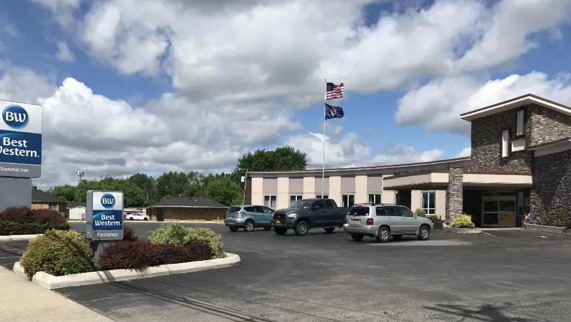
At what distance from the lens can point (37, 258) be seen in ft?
36.1

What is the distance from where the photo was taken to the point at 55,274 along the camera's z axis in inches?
421

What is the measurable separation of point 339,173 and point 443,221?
17.9 meters

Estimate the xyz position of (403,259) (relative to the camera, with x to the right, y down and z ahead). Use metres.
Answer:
(3.59, 2.98, 15.43)

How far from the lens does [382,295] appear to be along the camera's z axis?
9.32m

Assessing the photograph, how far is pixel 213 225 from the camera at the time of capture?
4704 centimetres

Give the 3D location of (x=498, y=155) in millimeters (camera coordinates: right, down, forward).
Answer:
(14177, -340, 34028)

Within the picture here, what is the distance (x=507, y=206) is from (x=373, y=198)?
14.8 m

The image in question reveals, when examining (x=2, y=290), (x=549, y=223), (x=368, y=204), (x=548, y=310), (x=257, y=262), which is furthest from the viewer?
(x=549, y=223)

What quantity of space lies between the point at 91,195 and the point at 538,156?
90.7ft

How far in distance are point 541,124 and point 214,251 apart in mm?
25330

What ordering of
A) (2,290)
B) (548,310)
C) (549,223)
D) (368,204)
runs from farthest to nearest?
(549,223) → (368,204) → (2,290) → (548,310)

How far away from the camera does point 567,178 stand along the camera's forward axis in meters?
28.1

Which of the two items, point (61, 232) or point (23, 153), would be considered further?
point (23, 153)

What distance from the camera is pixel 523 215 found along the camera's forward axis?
32758mm

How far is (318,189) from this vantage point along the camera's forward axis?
51.7 m

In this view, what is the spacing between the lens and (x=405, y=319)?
7457mm

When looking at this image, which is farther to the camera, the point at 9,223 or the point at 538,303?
the point at 9,223

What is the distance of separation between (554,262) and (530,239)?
10061 mm

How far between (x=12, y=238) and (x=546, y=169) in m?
28.8

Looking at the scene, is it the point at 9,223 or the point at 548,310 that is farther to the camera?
the point at 9,223

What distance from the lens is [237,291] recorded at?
9.82 metres

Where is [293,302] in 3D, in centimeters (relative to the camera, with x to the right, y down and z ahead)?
(14, 244, 876)
